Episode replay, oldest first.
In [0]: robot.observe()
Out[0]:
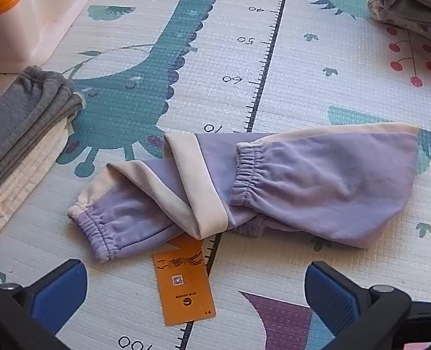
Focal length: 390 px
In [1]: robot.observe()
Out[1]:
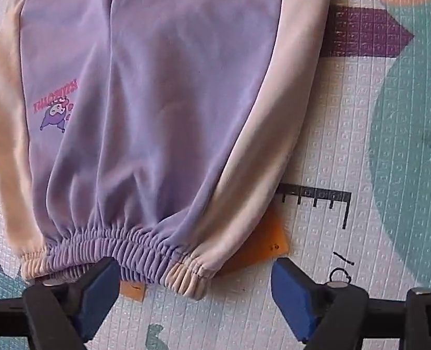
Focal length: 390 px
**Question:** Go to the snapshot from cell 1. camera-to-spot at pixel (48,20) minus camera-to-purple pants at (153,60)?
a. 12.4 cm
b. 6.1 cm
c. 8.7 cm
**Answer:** c.

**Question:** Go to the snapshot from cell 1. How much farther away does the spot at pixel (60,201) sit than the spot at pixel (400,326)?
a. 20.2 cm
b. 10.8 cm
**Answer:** a.

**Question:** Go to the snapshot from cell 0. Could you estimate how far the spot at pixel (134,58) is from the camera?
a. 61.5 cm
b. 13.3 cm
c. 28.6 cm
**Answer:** a.

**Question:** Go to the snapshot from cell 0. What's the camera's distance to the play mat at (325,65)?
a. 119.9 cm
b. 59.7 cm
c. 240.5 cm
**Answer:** b.

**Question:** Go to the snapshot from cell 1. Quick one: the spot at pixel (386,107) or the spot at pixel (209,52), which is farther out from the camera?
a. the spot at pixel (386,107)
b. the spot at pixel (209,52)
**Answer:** b.

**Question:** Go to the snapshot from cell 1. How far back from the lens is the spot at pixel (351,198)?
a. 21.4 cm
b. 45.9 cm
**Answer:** a.

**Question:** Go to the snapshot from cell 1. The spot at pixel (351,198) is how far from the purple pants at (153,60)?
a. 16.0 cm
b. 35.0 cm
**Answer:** a.

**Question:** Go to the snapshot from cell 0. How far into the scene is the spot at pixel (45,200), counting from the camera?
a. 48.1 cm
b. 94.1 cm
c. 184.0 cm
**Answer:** a.

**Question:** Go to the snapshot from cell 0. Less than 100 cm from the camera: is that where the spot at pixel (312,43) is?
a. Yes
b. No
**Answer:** a.

